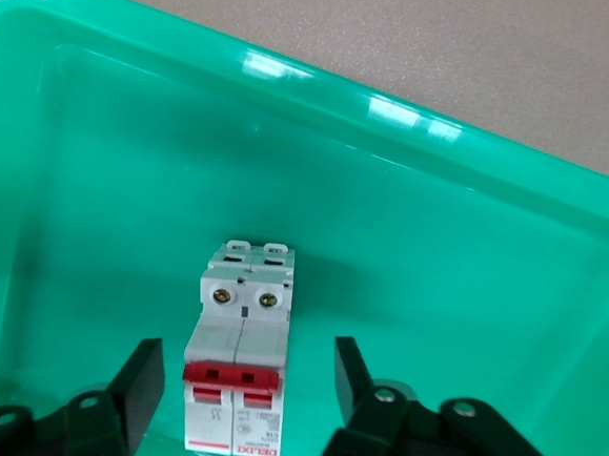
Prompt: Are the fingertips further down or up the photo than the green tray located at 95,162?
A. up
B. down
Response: B. down

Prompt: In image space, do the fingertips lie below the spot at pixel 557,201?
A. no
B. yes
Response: B. yes

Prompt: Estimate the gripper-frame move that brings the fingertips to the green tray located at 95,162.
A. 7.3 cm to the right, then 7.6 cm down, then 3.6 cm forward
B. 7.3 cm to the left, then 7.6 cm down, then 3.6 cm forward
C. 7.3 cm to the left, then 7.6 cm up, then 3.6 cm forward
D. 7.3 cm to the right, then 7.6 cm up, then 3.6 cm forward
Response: C. 7.3 cm to the left, then 7.6 cm up, then 3.6 cm forward

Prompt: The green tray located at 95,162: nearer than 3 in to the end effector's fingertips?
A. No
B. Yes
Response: A. No

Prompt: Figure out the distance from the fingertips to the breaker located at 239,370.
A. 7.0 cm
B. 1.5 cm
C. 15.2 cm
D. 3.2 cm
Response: D. 3.2 cm

